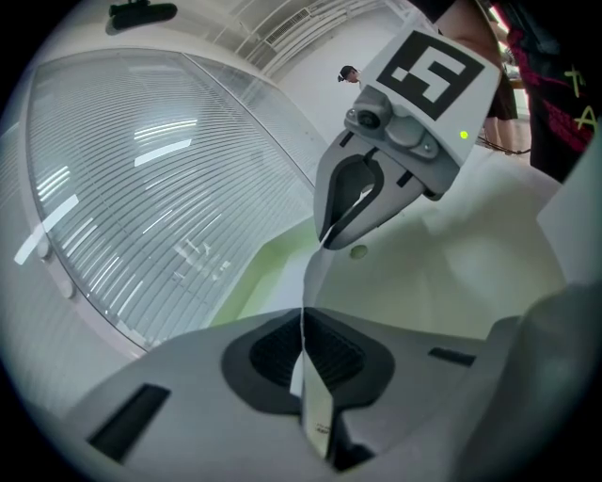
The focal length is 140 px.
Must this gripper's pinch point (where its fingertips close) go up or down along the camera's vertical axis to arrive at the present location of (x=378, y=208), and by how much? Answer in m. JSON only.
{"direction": "up", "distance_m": 0.080}

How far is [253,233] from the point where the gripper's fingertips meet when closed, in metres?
0.356

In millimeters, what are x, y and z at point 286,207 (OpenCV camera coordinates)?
(-70, -137, 608)

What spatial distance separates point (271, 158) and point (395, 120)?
0.684m

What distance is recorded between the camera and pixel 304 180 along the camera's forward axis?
0.829 m

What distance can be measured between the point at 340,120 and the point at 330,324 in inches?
113.35

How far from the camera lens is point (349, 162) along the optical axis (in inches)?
4.89

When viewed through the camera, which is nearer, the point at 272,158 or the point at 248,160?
the point at 248,160

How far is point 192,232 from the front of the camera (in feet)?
0.910

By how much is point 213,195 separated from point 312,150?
4.051ft

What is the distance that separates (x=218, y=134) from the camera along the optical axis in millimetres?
425

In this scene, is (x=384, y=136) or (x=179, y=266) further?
(x=179, y=266)

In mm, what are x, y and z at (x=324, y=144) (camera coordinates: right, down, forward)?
(360, -1507, 2009)

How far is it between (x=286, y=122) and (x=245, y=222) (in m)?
1.184

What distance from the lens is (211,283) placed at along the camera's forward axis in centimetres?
27.4

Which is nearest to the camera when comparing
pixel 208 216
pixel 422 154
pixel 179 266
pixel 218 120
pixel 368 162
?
pixel 422 154

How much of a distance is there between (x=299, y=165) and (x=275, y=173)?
28.2 cm

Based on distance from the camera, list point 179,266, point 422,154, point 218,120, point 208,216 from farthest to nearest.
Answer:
1. point 218,120
2. point 208,216
3. point 179,266
4. point 422,154

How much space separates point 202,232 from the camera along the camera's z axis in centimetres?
29.7

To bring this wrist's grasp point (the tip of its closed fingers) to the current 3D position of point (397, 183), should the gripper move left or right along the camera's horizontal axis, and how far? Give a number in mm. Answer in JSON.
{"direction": "right", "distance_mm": 75}

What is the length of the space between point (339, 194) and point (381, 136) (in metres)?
0.070

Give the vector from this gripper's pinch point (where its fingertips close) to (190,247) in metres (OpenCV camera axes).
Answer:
(-0.253, -0.035, 0.154)

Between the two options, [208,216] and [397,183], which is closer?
[397,183]

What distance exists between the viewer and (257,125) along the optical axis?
2.138 feet

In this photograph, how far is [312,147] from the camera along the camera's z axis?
1329 mm

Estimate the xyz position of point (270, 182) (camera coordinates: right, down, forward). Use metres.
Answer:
(-0.137, -0.244, 0.578)

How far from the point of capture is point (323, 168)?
140mm
